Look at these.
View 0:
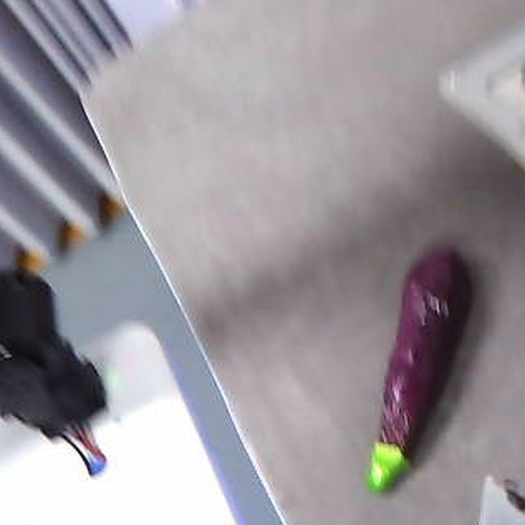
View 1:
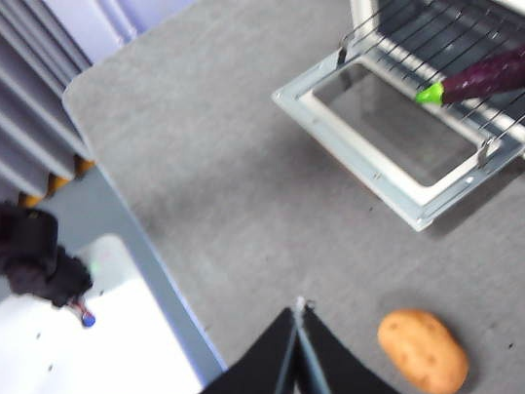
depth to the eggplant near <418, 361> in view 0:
46.8 centimetres
